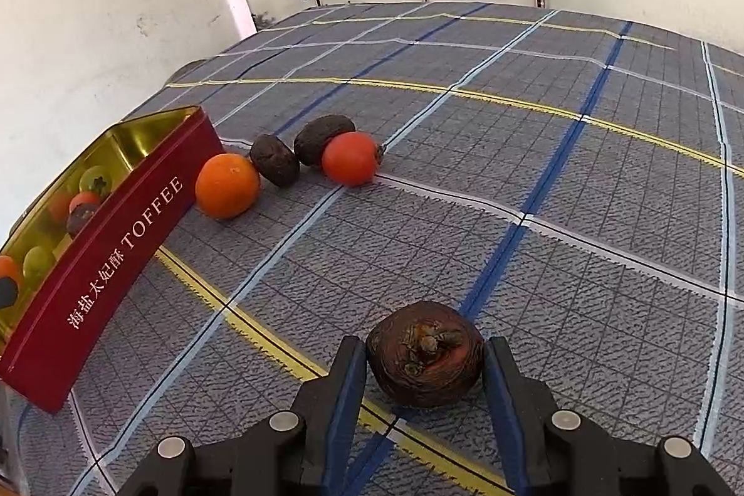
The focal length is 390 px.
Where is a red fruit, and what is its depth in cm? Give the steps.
Position in the image: (350, 161)
Edges: (321, 158), (378, 158)
Size in the image = 378 − 321 = 57 px
Real size ≈ 3.1 cm
Depth = focal length × real size ÷ size in the image = 390 × 3.1 ÷ 57 = 21.2 cm
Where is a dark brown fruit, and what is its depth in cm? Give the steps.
Position in the image: (424, 353)
Edges: (377, 379), (477, 331)
Size in the image = √((477 − 377)² + (379 − 331)²) = 111 px
Real size ≈ 3.4 cm
Depth = focal length × real size ÷ size in the image = 390 × 3.4 ÷ 111 = 11.9 cm
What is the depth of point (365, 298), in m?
0.16
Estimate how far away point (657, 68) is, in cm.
28.2
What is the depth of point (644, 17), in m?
0.59
